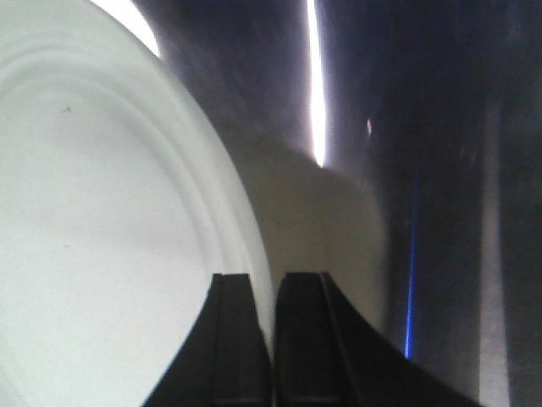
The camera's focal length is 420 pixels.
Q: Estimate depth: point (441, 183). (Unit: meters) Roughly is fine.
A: 0.19 m
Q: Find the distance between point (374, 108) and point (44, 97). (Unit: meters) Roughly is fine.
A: 0.14 m
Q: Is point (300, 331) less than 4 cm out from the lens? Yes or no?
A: No
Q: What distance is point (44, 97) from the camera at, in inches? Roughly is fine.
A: 6 in
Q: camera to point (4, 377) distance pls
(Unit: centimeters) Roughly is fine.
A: 19 cm
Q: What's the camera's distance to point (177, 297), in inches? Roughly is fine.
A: 6 in
